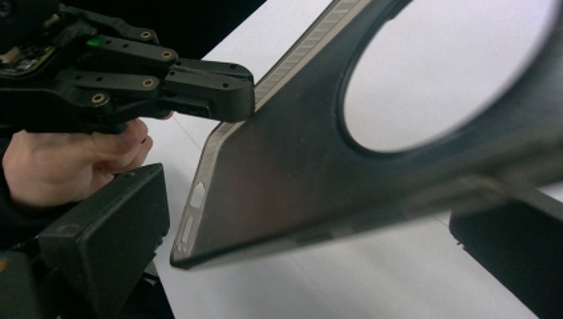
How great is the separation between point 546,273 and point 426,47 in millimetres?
272

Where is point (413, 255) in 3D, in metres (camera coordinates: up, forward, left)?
(-0.065, 0.192, -0.089)

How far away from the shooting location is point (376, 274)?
19.6 cm

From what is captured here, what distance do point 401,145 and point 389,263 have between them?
98mm

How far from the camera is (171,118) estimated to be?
41.2 centimetres

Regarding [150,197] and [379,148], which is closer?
[150,197]

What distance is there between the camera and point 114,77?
5.23 inches

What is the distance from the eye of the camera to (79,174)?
172mm

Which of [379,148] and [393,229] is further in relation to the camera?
[379,148]

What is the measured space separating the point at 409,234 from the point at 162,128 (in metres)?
0.35

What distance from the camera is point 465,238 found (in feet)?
0.29

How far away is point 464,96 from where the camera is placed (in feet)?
0.79

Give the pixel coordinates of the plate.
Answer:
(292, 180)

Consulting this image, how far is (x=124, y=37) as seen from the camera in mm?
157

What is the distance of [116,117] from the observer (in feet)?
0.43

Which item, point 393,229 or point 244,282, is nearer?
point 393,229

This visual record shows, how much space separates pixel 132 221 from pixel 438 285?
0.600 feet

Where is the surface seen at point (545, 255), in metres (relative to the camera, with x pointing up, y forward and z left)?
(-0.022, 0.065, -0.060)
